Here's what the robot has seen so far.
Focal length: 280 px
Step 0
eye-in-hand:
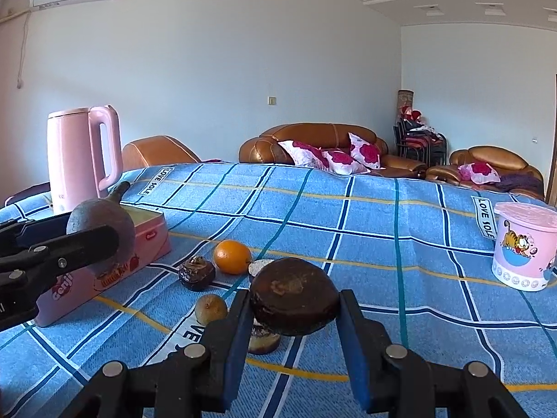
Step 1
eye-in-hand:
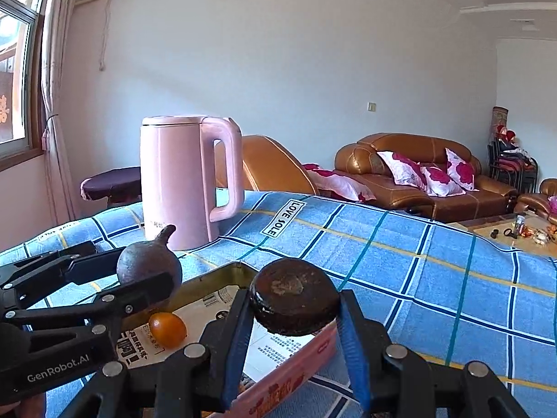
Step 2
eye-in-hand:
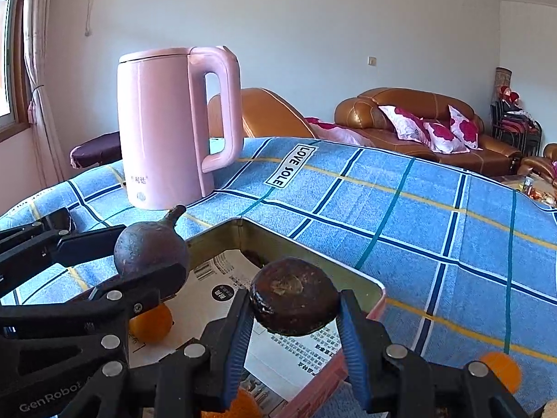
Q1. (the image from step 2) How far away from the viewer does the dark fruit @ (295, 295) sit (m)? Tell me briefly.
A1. It's roughly 0.107 m from the lens.

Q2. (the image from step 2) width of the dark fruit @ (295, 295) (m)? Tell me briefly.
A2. Best guess: 0.035 m.

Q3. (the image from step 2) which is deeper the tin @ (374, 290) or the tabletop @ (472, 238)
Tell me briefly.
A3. The tabletop, I'd say.

